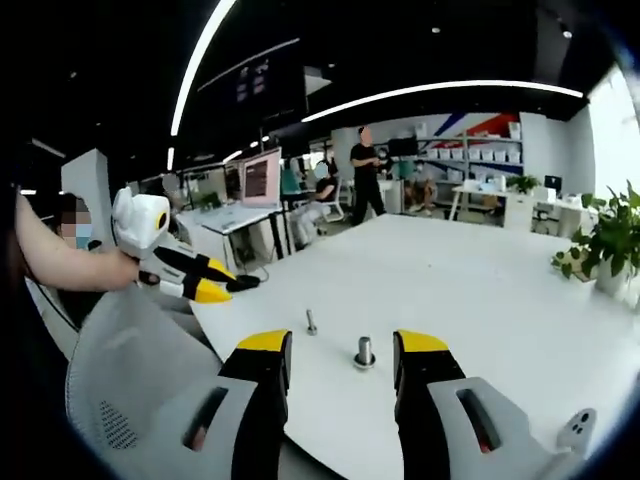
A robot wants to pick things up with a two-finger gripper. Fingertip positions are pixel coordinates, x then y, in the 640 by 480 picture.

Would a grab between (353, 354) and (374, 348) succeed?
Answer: Yes

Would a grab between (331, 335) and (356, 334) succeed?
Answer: No

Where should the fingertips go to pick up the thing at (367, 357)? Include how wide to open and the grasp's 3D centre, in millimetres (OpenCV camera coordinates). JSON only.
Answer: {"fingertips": [[351, 352], [378, 350]], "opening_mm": 43, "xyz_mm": [46, 178, 297]}

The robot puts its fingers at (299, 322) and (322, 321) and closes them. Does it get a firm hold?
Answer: Yes

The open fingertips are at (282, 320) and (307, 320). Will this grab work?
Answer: No

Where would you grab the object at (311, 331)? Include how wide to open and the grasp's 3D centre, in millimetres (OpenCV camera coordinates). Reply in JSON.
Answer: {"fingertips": [[298, 326], [323, 318]], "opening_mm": 54, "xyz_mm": [-48, 163, 390]}

